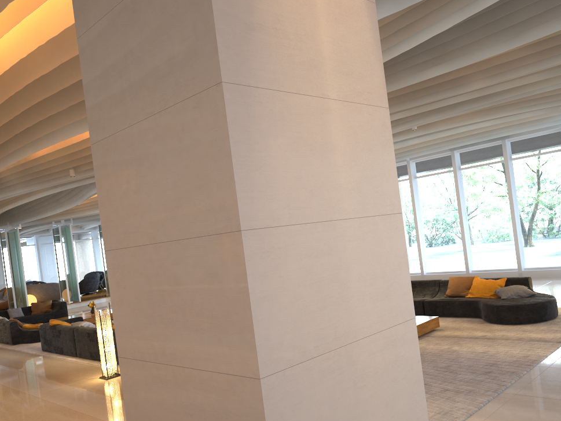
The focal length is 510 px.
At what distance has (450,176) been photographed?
46.1 ft

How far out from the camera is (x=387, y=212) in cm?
291

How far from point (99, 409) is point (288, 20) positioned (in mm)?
5526

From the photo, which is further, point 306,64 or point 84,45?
point 84,45

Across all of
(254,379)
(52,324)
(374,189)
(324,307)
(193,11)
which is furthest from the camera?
(52,324)

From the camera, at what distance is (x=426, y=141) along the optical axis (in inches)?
521

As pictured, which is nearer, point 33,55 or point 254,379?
point 254,379

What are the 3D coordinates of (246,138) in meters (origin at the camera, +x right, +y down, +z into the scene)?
(-0.14, -0.31, 2.23)

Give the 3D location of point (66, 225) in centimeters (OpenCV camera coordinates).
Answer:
(-882, 63, 2142)

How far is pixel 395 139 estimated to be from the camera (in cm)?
1086

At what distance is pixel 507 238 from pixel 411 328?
11285 millimetres

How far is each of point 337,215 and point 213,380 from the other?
1.00 metres

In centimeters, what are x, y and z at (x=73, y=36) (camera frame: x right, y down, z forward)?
(-201, -169, 516)

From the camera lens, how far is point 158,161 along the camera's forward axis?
255 cm

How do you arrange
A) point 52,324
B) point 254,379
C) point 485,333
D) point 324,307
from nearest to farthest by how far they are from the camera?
1. point 254,379
2. point 324,307
3. point 485,333
4. point 52,324

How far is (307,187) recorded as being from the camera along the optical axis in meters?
2.47

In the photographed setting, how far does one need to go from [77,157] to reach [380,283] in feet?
27.3

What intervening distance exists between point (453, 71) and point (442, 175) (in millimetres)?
7571

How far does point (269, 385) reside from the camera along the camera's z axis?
7.04ft

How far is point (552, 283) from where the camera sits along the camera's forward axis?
1127 cm

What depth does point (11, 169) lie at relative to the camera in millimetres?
10922

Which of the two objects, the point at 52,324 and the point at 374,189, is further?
the point at 52,324

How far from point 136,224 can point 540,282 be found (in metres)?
11.3
